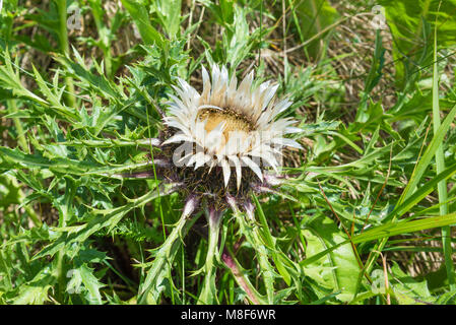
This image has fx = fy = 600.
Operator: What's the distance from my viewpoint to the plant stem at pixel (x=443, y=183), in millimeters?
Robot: Approx. 392 mm.
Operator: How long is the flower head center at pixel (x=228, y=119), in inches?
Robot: Approx. 1.5 in.
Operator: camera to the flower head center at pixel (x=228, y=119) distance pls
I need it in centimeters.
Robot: Approx. 39.8 cm.
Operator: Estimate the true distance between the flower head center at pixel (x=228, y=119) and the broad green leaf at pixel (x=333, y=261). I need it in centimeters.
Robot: Approx. 11.9 cm.
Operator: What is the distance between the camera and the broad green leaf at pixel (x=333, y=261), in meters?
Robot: Approx. 0.407 m.
